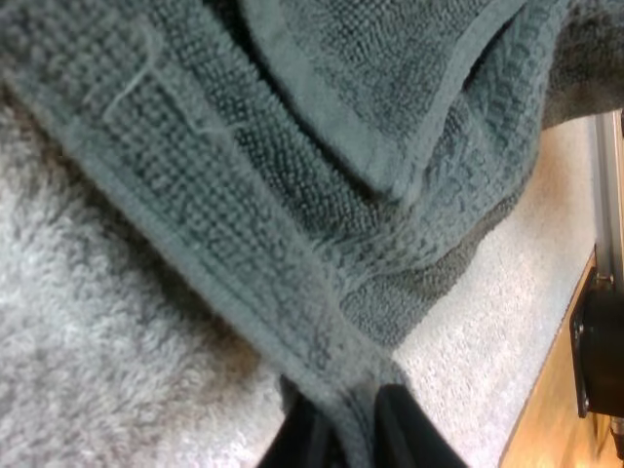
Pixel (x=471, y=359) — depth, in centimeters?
25.6 centimeters
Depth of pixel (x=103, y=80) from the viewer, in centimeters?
7.6 centimeters
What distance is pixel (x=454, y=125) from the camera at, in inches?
5.2 inches
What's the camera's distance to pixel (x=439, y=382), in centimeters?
23.1 centimeters
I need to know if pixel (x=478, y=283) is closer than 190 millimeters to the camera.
No
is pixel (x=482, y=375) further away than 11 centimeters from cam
Yes
